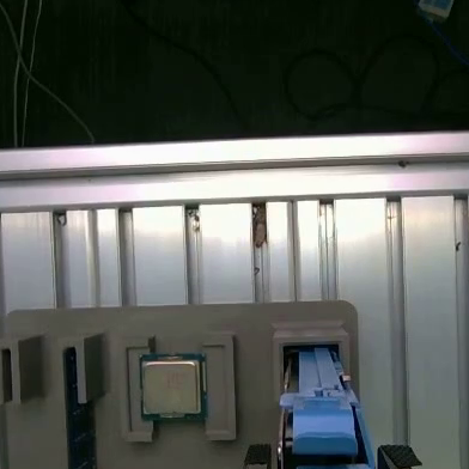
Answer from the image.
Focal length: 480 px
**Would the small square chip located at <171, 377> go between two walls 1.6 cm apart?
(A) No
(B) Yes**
A

